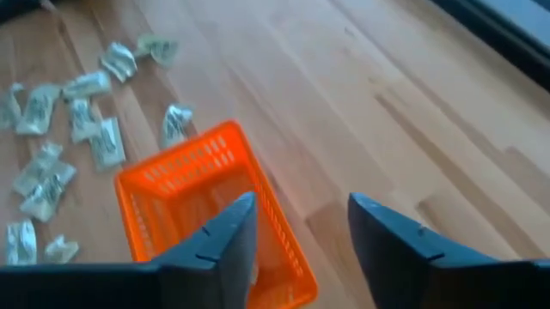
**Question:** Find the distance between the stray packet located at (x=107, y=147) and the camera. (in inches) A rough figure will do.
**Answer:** That's 12in.

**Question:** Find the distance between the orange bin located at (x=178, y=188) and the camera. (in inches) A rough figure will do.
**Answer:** That's 11in.

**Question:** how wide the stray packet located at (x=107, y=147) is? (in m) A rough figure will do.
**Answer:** Around 0.04m, I'd say.

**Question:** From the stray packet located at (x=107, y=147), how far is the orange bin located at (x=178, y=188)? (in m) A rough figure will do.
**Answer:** 0.11m

